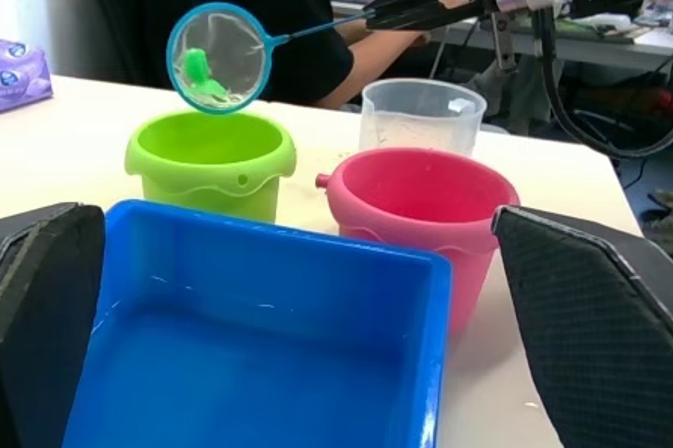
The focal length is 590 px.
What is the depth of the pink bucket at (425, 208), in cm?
36.9
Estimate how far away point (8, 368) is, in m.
0.06
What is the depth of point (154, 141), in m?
0.41
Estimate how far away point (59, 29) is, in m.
0.88
